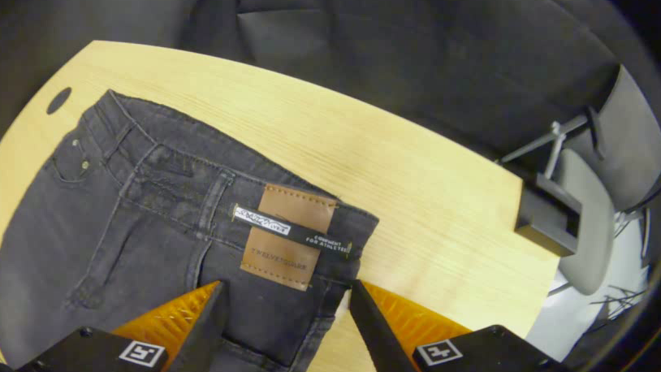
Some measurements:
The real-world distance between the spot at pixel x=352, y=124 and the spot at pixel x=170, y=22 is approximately 60.5 cm.
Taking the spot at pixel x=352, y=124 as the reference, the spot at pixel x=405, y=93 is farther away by 67.7 cm.
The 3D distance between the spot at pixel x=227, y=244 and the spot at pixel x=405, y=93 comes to 91.5 cm.
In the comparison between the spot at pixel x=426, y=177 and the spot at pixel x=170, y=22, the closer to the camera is the spot at pixel x=426, y=177.
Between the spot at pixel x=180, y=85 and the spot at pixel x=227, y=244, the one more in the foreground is the spot at pixel x=227, y=244.
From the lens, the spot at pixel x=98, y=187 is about 15.3 cm away.
